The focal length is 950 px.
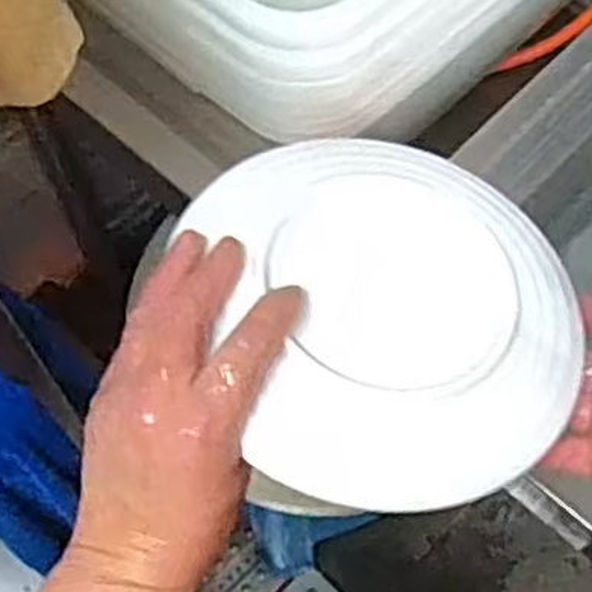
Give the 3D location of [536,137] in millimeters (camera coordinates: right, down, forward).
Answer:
(180, -118, 708)

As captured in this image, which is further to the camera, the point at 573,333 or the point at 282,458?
the point at 573,333

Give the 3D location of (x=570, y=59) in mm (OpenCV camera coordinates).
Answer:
(209, -179, 724)

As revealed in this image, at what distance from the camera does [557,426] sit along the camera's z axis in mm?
430

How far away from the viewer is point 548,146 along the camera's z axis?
0.709m

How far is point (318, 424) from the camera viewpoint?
411mm

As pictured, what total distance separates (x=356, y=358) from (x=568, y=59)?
1.345 ft

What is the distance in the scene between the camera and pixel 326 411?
1.352ft

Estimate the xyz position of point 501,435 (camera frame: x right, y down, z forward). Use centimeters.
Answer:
(9.5, 6.4, 42.7)

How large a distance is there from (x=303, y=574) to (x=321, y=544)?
2.00 inches

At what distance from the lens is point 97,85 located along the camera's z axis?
2.529 ft

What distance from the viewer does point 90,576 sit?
1.279 ft

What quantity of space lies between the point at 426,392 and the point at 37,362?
30.2cm

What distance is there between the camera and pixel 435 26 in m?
0.709

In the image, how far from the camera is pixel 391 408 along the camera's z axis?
1.380 feet

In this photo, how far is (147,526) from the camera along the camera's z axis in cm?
38.8

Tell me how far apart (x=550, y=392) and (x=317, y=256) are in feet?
0.409

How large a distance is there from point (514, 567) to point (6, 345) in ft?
3.052

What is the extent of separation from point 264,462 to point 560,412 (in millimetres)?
141
